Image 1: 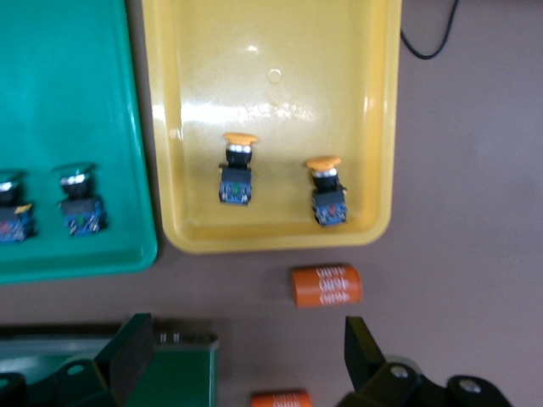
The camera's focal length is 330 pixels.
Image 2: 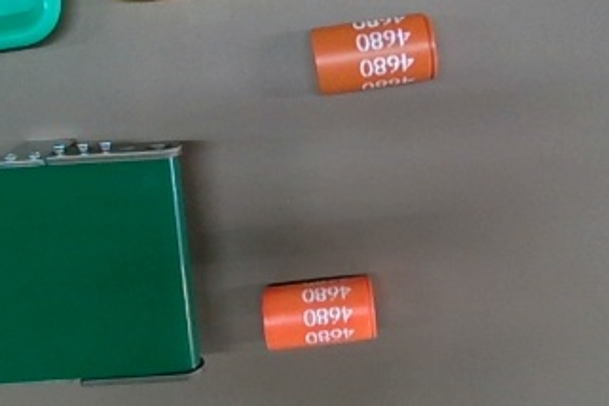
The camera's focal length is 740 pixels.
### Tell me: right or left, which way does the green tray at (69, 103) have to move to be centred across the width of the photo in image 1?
Right

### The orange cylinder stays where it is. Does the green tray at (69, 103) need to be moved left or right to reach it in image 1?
Right

